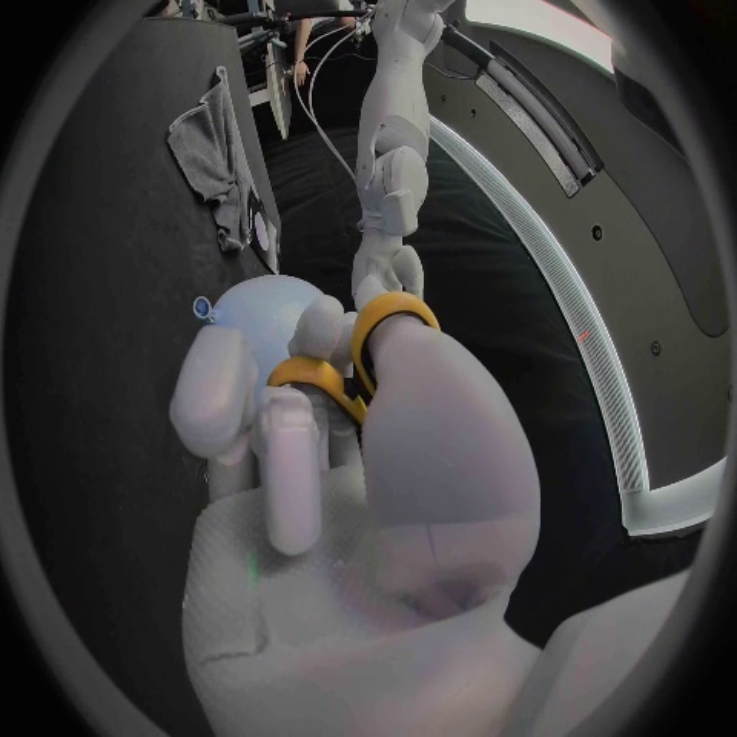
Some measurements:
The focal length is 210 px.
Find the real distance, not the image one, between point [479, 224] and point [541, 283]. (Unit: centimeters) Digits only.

57

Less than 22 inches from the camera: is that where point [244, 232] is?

yep

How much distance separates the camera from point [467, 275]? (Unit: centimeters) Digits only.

107

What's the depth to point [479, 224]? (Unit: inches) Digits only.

49

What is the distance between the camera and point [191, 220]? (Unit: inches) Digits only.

7

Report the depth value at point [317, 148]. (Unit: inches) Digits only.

62

